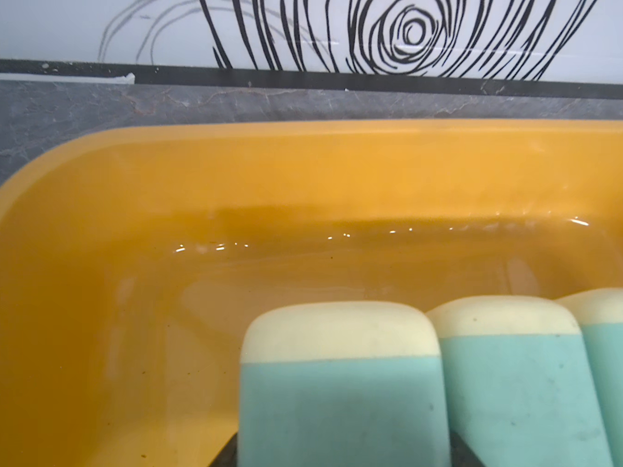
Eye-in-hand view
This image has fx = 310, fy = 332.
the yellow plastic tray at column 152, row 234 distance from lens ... 16 cm
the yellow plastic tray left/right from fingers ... 10 cm left
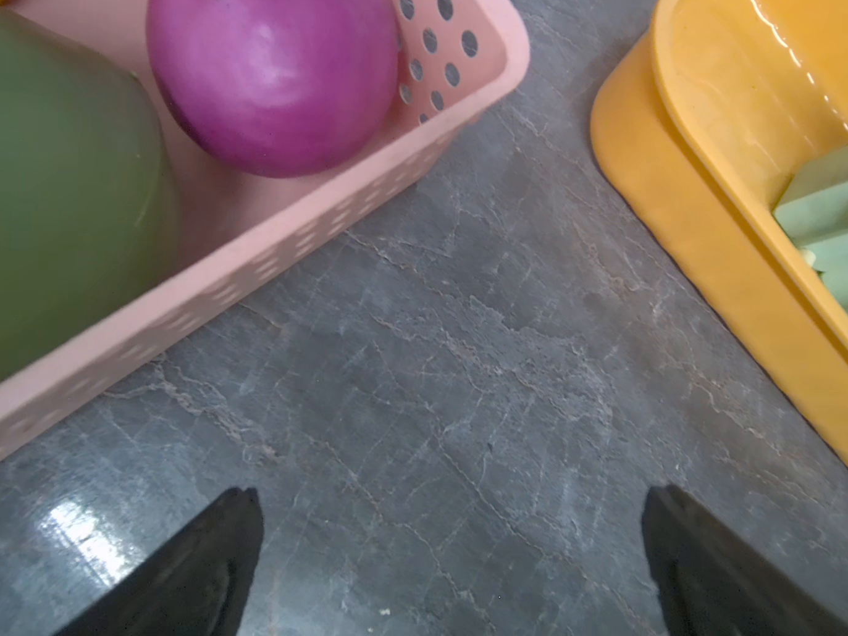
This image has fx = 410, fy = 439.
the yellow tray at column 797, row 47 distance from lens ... 32 cm
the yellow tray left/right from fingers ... 27 cm right
